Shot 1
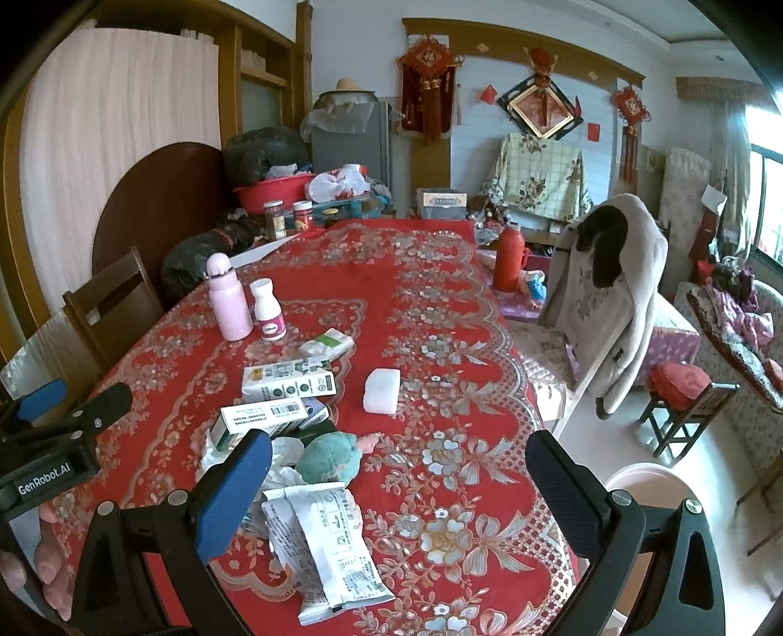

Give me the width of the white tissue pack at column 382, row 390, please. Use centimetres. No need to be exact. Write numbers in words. Four centimetres.
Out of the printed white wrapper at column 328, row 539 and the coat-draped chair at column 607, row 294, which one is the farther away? The coat-draped chair.
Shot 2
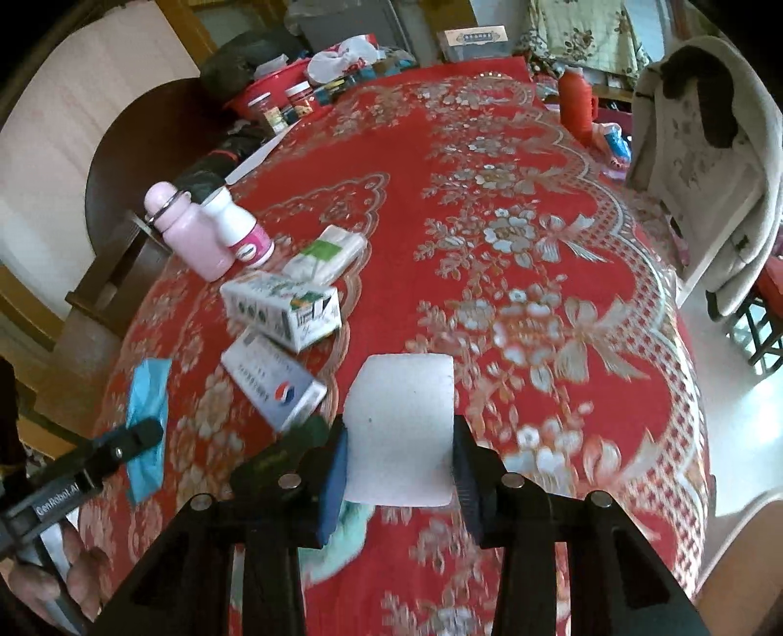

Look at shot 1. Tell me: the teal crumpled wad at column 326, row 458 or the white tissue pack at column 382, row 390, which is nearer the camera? The teal crumpled wad.
